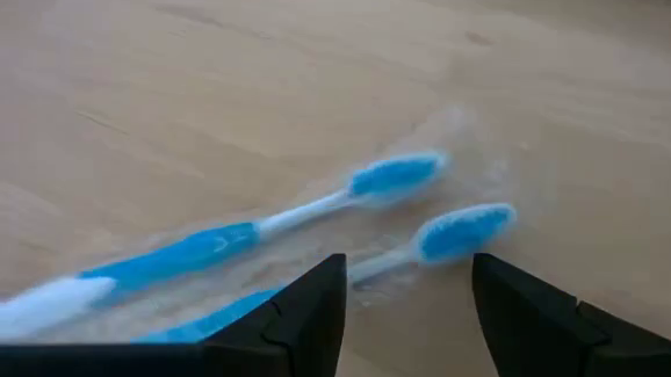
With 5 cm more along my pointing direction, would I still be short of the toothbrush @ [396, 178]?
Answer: no
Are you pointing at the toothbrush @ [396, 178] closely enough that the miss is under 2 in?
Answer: yes
